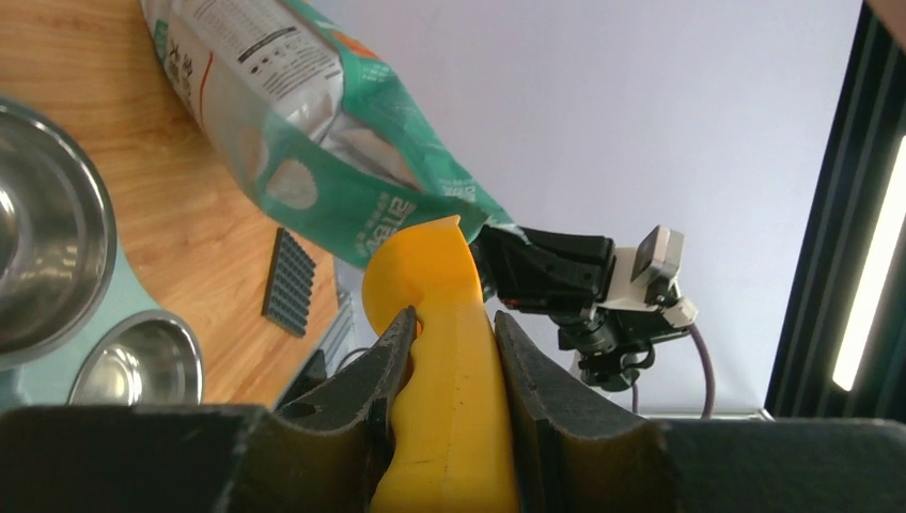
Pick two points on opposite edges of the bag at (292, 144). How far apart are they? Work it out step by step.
Real size ≈ 14.3 cm
Edge pixels: (240, 186), (389, 68)
Size in the image = sqrt((389 - 240)^2 + (186 - 68)^2) = 190 px
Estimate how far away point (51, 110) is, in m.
0.307
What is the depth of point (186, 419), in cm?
3.3
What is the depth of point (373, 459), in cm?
7.1
